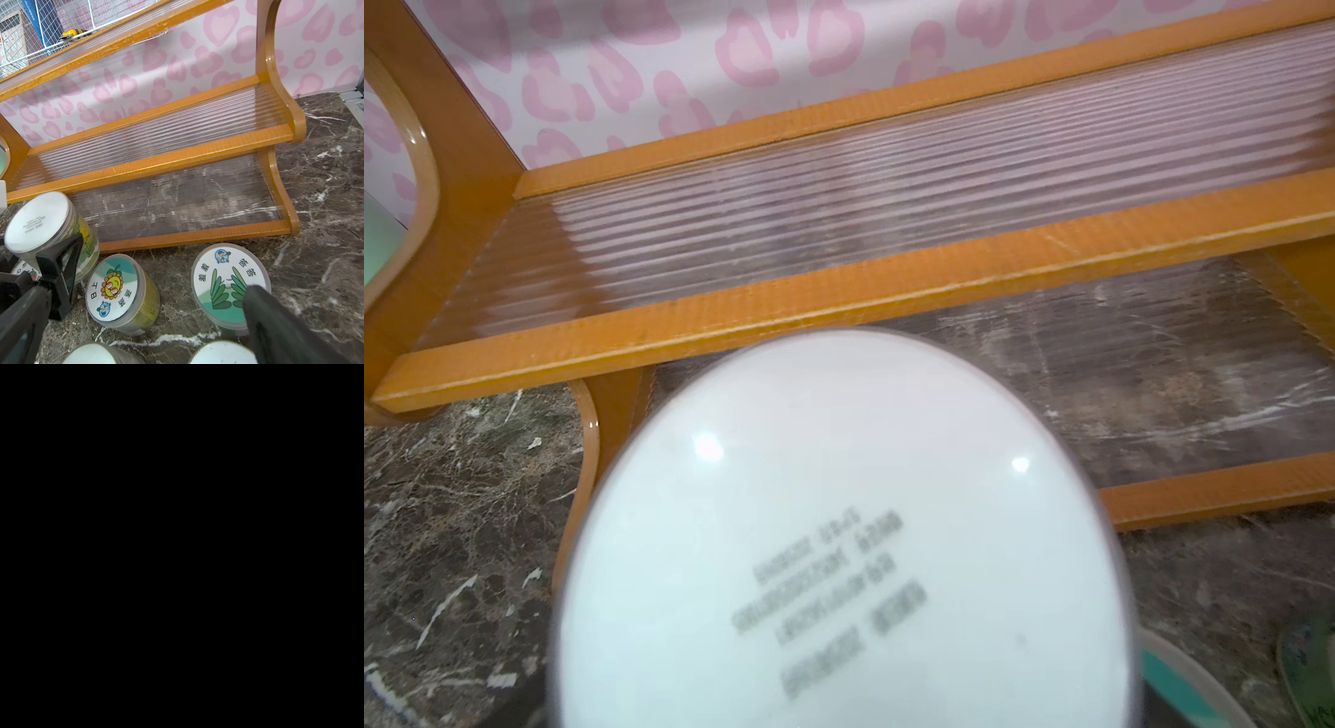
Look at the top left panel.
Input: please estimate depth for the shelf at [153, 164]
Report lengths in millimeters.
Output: 286 mm
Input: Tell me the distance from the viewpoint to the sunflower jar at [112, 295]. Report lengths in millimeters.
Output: 259 mm
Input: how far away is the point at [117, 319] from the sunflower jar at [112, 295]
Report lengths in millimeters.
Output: 28 mm
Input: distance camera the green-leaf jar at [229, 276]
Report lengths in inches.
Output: 9.8 in
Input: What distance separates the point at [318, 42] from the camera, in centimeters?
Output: 51.0 cm
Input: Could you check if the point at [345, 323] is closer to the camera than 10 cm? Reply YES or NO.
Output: NO
